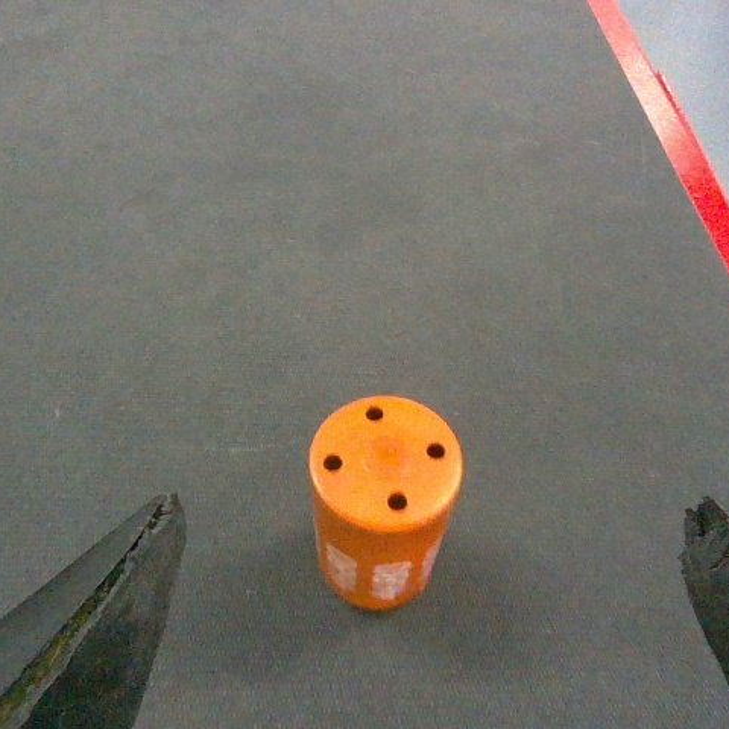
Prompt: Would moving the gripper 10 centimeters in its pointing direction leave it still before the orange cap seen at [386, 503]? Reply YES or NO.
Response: NO

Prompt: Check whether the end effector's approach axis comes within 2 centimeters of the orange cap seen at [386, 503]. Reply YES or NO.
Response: NO

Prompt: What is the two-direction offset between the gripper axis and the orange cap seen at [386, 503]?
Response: 0.6 centimeters to the left; 4.5 centimeters down

